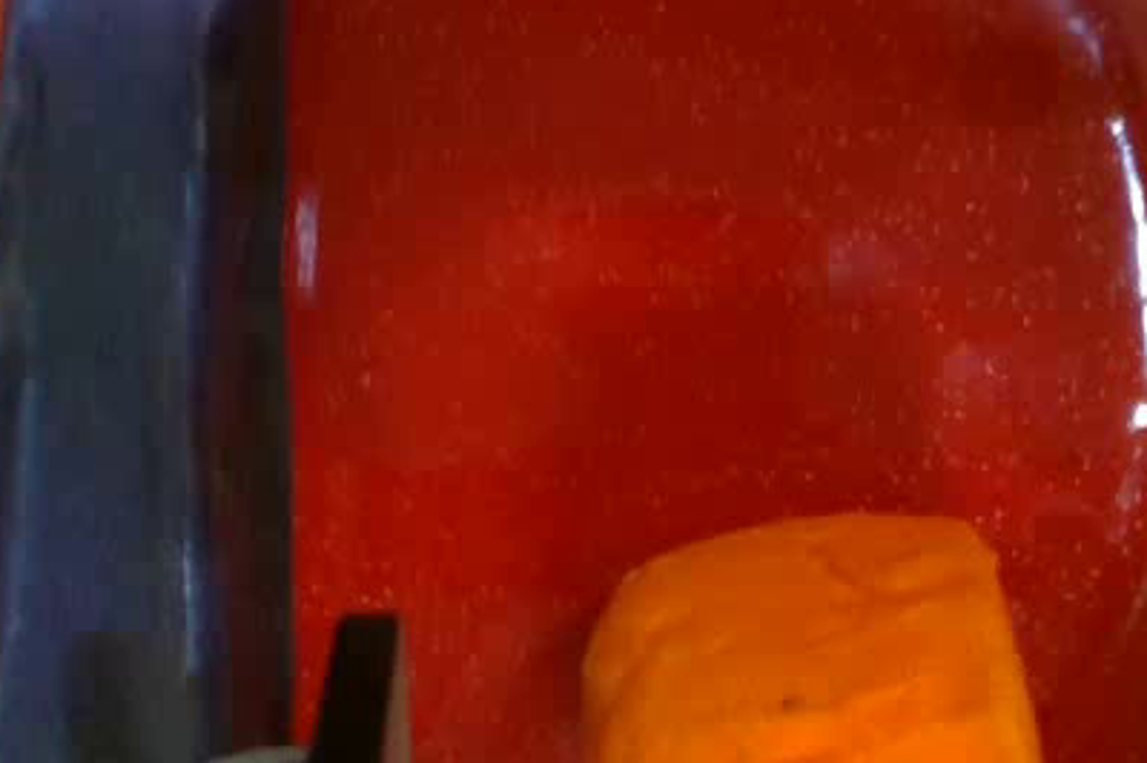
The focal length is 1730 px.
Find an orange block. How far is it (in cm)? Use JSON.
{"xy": [818, 727], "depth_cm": 17.7}
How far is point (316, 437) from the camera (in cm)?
23.4
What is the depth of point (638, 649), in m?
0.193
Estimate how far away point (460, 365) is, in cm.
23.2
